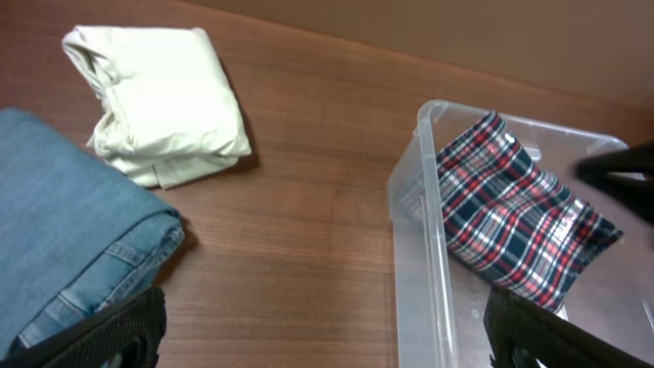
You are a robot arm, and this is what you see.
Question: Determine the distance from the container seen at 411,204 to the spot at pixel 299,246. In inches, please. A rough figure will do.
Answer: 5 inches

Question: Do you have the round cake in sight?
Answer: no

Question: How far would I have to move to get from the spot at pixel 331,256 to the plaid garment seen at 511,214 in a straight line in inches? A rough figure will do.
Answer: 8 inches

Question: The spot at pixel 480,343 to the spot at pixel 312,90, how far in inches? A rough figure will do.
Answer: 16 inches

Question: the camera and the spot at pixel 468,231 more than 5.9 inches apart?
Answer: yes

